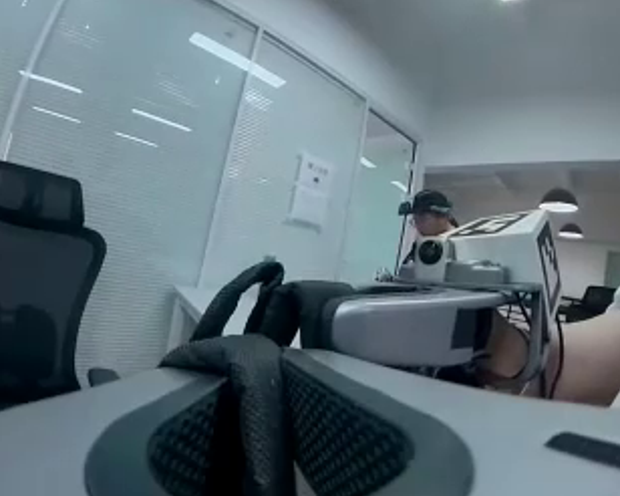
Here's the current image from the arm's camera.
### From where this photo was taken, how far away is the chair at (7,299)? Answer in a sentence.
The chair at (7,299) sits about 61 cm away.

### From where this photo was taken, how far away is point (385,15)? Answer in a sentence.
Point (385,15) sits about 219 cm away.

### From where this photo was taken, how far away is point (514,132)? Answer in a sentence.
Point (514,132) sits about 239 cm away.

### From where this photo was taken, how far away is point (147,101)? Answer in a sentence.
Point (147,101) sits about 119 cm away.

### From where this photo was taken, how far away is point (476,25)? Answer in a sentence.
Point (476,25) sits about 218 cm away.

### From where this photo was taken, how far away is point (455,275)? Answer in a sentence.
Point (455,275) sits about 20 cm away.

